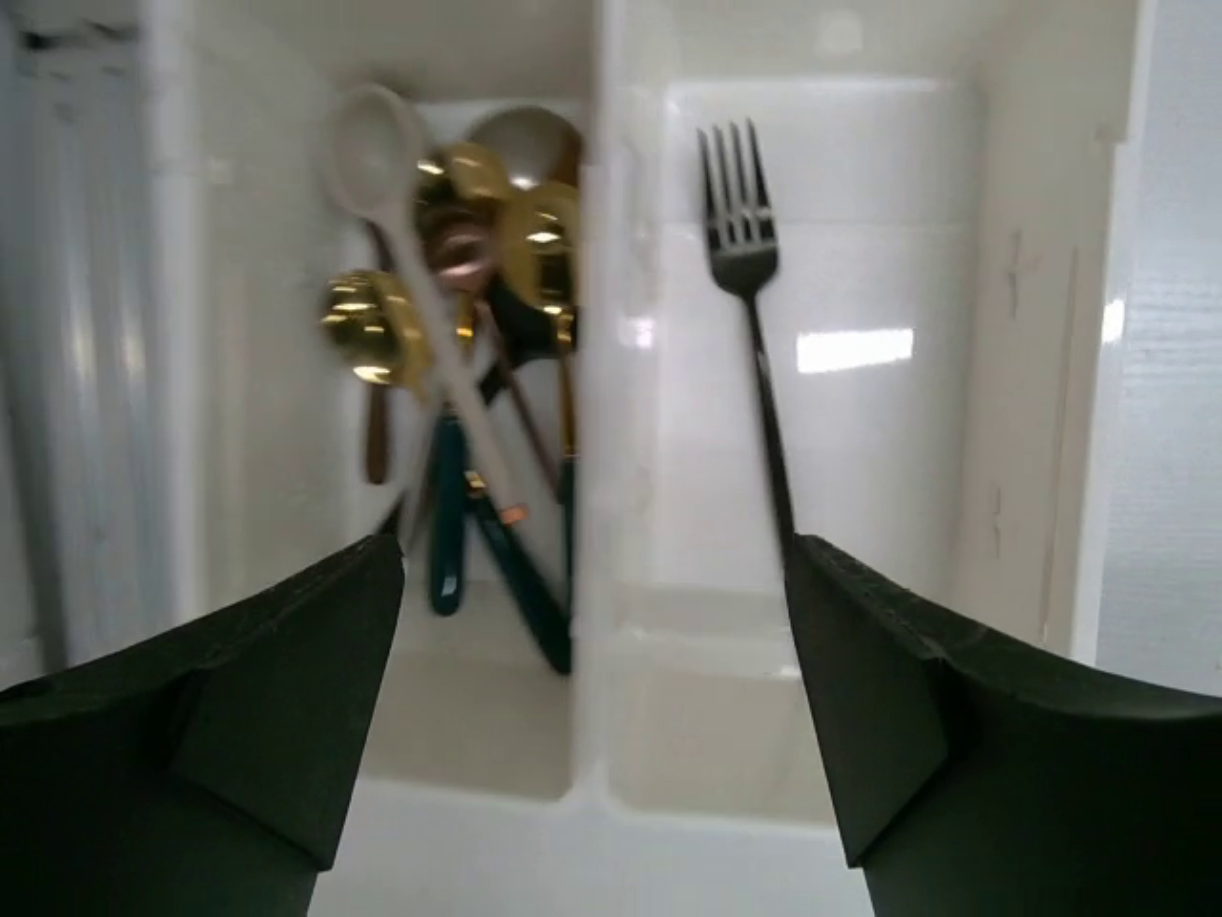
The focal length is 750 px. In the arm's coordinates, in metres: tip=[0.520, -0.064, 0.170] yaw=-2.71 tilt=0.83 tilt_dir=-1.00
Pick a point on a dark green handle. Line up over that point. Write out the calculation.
Dark green handle: pixel (447, 553)
Spot straight below the gripper: (661, 482)
Offset right in the image ≈ -0.085 m
Offset up in the image ≈ -0.027 m
Image right, in the arm's axes = (cos(yaw), sin(yaw)) = (cos(-2.71), sin(-2.71)) = (-0.908, -0.418)
Image up, in the arm's axes = (-sin(yaw), cos(yaw)) = (0.418, -0.908)
Move = offset right × image right + offset up × image up = -0.085 × (-0.908, -0.418) + (-0.027) × (0.418, -0.908) = (0.066, 0.060) m
Target = tip + move = (0.520, -0.064) + (0.066, 0.060) = (0.586, -0.004) m
Distance to move = √(0.066² + 0.060²) = 0.089 m
Lined up already (within 0.02 m)? 0.089 ≥ 0.02, so no
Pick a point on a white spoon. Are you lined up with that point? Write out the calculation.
White spoon: pixel (375, 138)
Spot straight below the gripper: (661, 482)
Offset right in the image ≈ -0.106 m
Offset up in the image ≈ 0.135 m
Image right, in the arm's axes = (cos(yaw), sin(yaw)) = (cos(-2.71), sin(-2.71)) = (-0.908, -0.418)
Image up, in the arm's axes = (-sin(yaw), cos(yaw)) = (0.418, -0.908)
Move = offset right × image right + offset up × image up = -0.106 × (-0.908, -0.418) + 0.135 × (0.418, -0.908) = (0.153, -0.078) m
Target = tip + move = (0.520, -0.064) + (0.153, -0.078) = (0.673, -0.142) m
Distance to move = √(0.153² + (-0.078)²) = 0.172 m
Lined up (within 0.02 m)? 0.172 ≥ 0.02, so no
